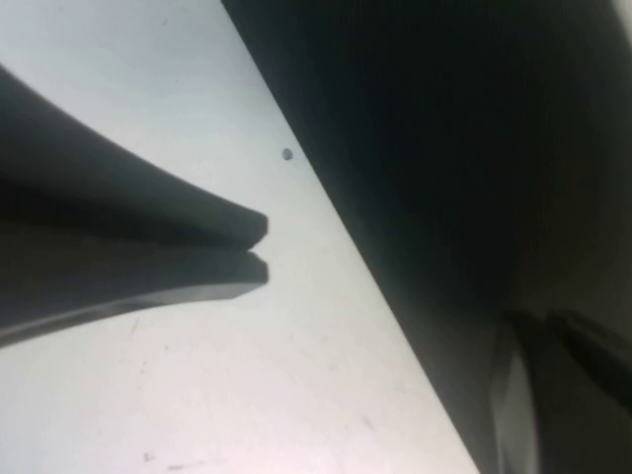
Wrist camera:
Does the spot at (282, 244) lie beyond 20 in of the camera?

no

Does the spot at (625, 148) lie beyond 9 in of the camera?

no

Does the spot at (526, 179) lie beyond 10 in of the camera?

no

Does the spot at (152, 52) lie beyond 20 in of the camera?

no

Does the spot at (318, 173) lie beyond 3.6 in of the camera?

yes

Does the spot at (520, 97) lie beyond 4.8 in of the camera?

yes

